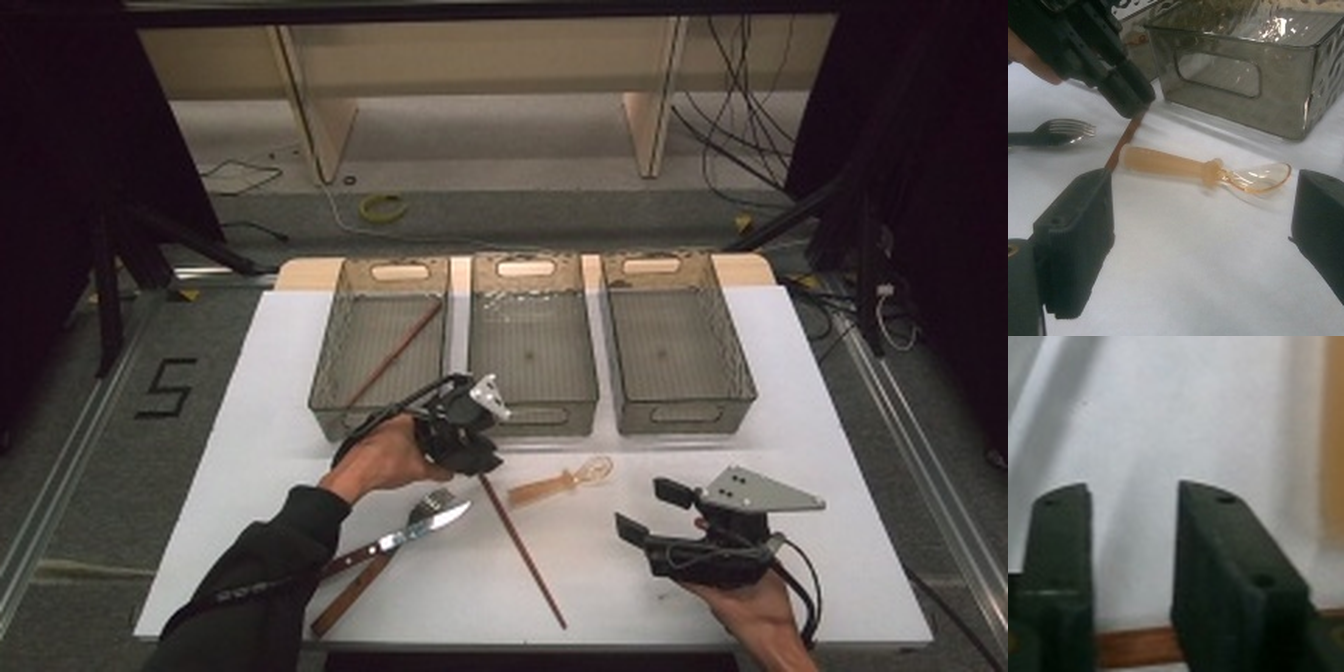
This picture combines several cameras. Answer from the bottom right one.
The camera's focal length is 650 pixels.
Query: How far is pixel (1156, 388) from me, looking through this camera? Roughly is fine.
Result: 14 cm
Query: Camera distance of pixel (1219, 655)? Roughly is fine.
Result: 8 cm
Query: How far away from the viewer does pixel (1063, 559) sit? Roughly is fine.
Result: 8 cm
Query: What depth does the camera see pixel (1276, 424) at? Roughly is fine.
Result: 14 cm
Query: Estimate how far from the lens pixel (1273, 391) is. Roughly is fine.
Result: 14 cm
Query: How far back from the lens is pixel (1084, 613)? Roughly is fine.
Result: 7 cm
